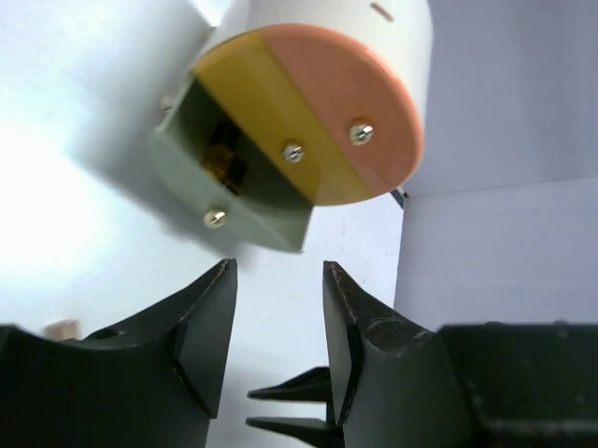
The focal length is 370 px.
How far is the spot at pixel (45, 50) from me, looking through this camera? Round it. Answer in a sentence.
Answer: From the lens, the spot at pixel (45, 50) is about 12 inches away.
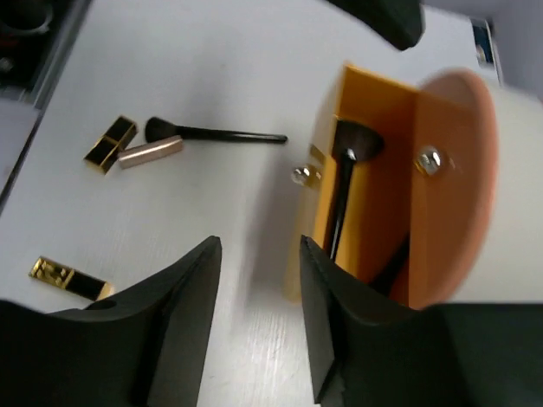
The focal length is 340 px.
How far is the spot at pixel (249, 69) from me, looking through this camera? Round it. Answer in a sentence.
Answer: From the lens, the spot at pixel (249, 69) is about 20 inches away.
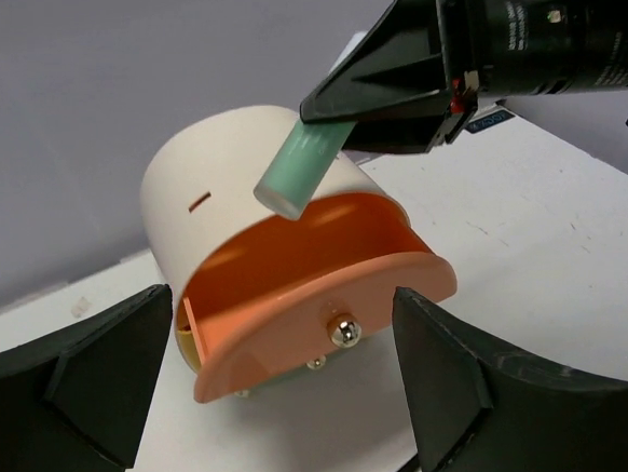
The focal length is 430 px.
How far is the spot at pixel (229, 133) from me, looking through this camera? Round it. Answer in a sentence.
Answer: From the lens, the spot at pixel (229, 133) is about 15 inches away.
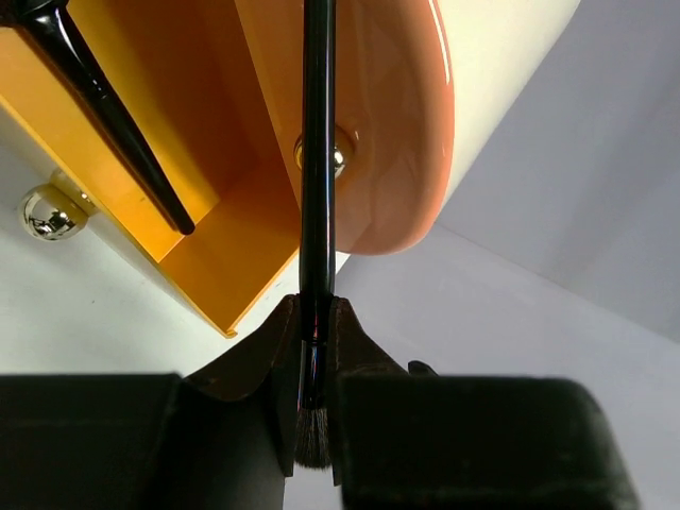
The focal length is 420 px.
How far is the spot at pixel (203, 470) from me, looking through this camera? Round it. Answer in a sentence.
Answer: From the lens, the spot at pixel (203, 470) is about 2 inches away.
